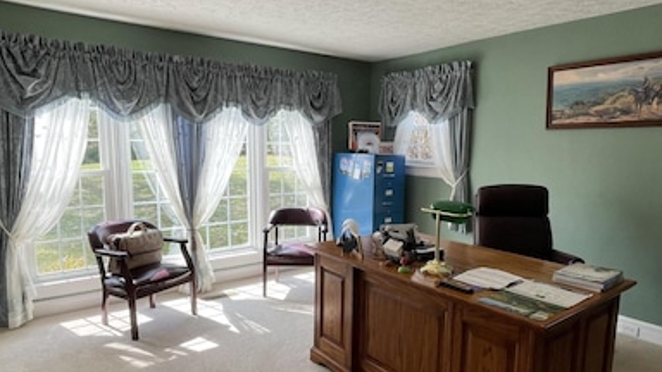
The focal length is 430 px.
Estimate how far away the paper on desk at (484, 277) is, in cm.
210.5
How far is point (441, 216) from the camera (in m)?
2.124
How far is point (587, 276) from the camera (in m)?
2.027
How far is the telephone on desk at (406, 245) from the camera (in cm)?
239.6
